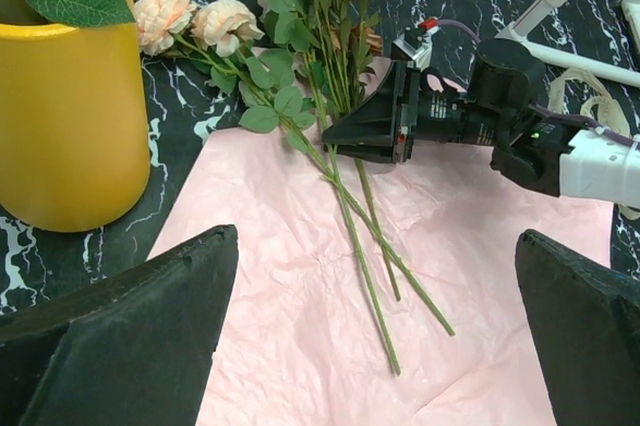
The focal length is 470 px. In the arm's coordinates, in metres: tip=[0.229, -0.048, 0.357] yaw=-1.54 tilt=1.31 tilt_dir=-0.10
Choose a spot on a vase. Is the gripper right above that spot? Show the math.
Vase: at (36, 121)
Where the gripper would land: (214, 330)
Offset right in the image: about -0.131 m
Offset up in the image: about 0.084 m
Image right, in the arm's axes = (cos(yaw), sin(yaw)) = (cos(-1.54), sin(-1.54)) = (0.031, -1.000)
Image up, in the arm's axes = (-sin(yaw), cos(yaw)) = (1.000, 0.031)
Move = offset right * image right + offset up * image up = -0.131 * (0.031, -1.000) + 0.084 * (1.000, 0.031) = (0.080, 0.134) m
Goal = tip + move = (0.229, -0.048) + (0.080, 0.134) = (0.309, 0.086) m
Distance to move = sqrt(0.080^2 + 0.134^2) = 0.156 m
Lined up (within 0.02 m)? 0.156 >= 0.02, so no
